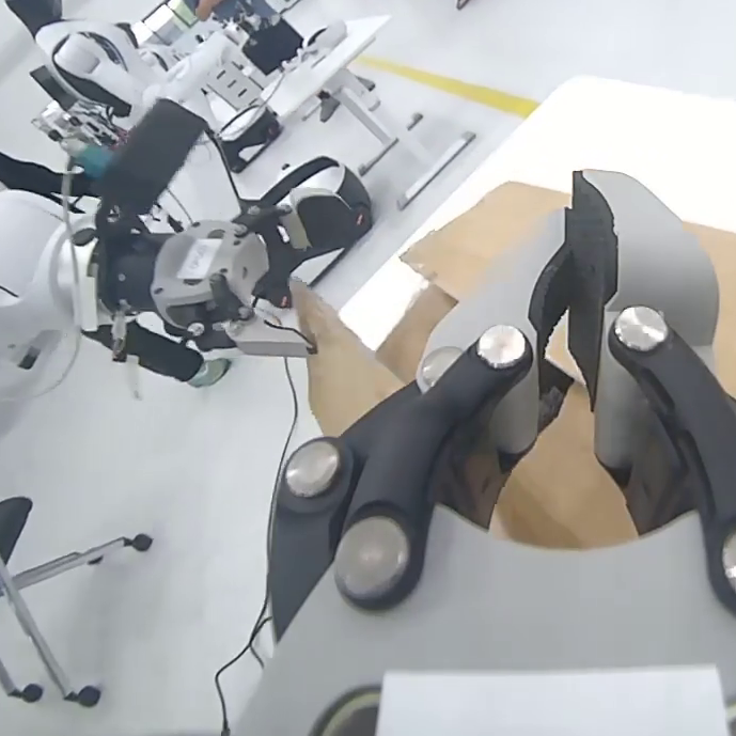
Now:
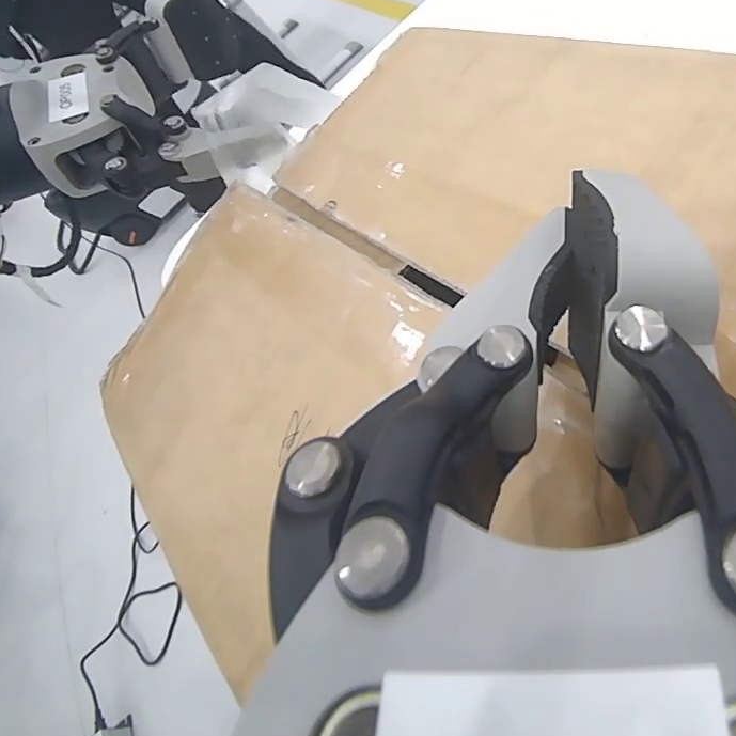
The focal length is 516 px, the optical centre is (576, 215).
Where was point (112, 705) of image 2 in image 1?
[237, 717]
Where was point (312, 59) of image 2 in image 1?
[432, 149]
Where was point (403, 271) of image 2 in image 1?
hidden
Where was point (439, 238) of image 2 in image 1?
hidden
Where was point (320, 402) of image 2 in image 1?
hidden
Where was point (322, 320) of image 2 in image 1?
hidden
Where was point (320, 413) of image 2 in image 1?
hidden
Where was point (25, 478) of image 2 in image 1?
[181, 507]
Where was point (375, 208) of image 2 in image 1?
hidden
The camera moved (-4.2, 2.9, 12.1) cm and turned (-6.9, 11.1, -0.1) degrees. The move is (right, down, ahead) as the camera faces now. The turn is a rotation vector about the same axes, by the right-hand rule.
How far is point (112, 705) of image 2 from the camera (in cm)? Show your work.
In image 1: (237, 717)
Lens distortion: too large to triangulate
Depth by eye: about 96.1 cm
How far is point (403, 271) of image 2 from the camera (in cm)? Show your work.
In image 1: hidden, so can't triangulate
Depth by eye: about 18.9 cm
